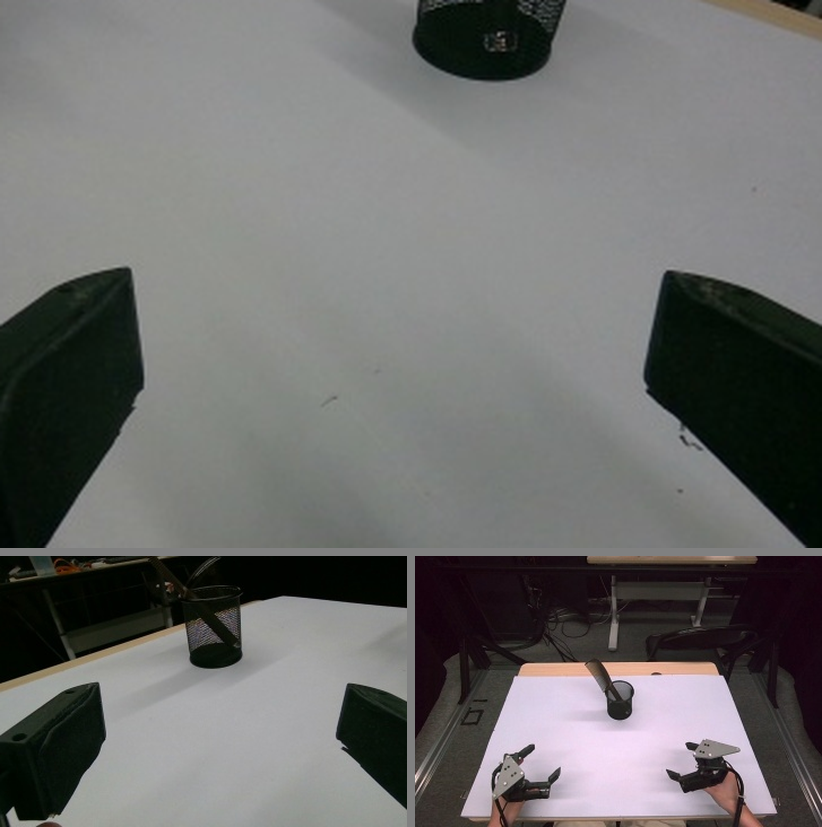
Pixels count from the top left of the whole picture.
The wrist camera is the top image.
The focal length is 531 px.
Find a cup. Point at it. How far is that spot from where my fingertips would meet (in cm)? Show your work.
Where the fingertips would meet: at (390, 296), depth ≈ 11.2 cm
Cup: at (493, 11), depth ≈ 27.1 cm
Forward = object depth − fingertip depth = 27.1 − 11.2 = 15.9 cm
Right of the fingertips ≈ 6.7 cm
Down from the fingertips ≈ -13.5 cm
Total distance = √(forward² + right² + down²) = √(15.9² + 6.7² + (-13.5)²) = 21.9 cm
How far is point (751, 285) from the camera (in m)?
0.21
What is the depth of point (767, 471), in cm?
6.8
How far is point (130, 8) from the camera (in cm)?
35.0
